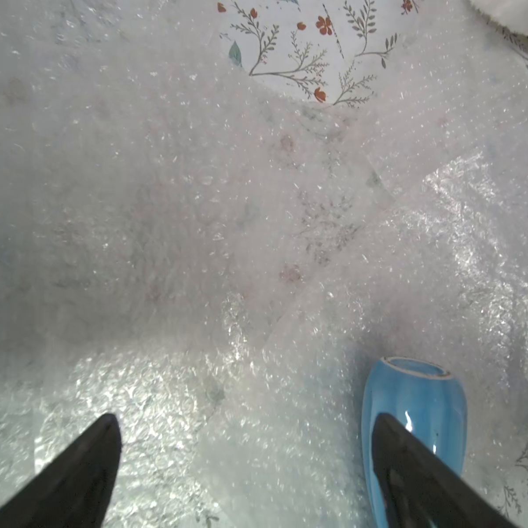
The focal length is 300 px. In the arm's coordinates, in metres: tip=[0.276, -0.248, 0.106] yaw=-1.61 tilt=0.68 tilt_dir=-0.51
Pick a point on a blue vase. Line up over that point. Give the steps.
Blue vase: pixel (409, 389)
Going straight down, the gripper lands at: (197, 368)
Error right in the image ~ 0.119 m
Error up in the image ~ -0.011 m
Image right, in the arm's axes = (cos(yaw), sin(yaw)) = (cos(-1.61), sin(-1.61)) = (-0.039, -0.999)
Image up, in the arm's axes = (-sin(yaw), cos(yaw)) = (0.999, -0.039)
Move = error right * image right + error up * image up = 0.119 * (-0.039, -0.999) + (-0.011) * (0.999, -0.039) = (-0.016, -0.118) m
New position = tip + move = (0.276, -0.248) + (-0.016, -0.118) = (0.260, -0.366) m
Distance to move = sqrt((-0.016)**2 + (-0.118)**2) = 0.119 m
Already lined up (within 0.02 m)? 0.119 >= 0.02, so no
